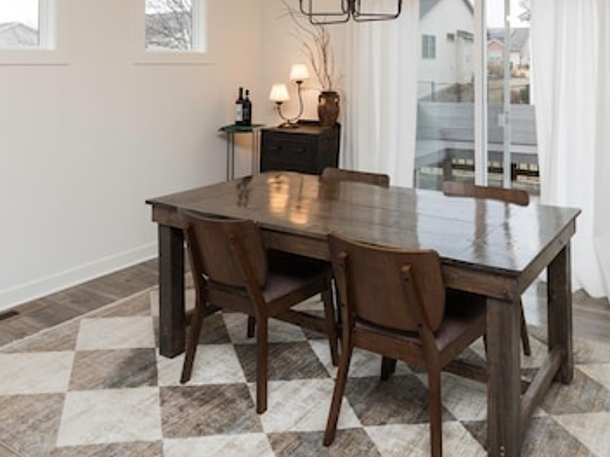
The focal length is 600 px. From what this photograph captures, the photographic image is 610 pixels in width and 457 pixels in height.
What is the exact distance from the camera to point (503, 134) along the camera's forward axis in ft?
14.4

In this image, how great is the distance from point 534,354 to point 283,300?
1361 mm

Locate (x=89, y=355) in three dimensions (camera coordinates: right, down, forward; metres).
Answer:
(-1.08, 0.64, 3.25)

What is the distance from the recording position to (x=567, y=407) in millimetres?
2537

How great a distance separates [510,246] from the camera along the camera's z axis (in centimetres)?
216

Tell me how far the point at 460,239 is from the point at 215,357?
1.50 metres

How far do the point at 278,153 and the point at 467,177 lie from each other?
60.8 inches

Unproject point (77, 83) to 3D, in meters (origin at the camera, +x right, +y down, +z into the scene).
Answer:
(-1.53, -0.99, 4.21)

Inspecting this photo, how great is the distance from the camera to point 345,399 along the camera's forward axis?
107 inches

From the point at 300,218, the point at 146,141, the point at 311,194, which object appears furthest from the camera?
the point at 146,141

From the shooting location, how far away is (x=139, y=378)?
2.99 metres

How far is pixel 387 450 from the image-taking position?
234 cm

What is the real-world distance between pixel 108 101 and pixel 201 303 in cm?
219

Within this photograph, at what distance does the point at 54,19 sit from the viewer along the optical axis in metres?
4.02

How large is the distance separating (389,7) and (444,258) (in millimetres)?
3134

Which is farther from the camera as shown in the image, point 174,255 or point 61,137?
point 61,137

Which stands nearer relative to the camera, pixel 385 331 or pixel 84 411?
pixel 385 331

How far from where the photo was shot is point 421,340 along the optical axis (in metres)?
2.10

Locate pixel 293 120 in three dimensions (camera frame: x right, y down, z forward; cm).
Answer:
(-9, -98, 538)

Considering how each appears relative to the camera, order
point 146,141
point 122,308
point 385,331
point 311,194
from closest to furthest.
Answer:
point 385,331, point 311,194, point 122,308, point 146,141

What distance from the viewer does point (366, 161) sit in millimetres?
4871

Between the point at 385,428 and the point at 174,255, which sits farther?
the point at 174,255

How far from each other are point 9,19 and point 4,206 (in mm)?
1171
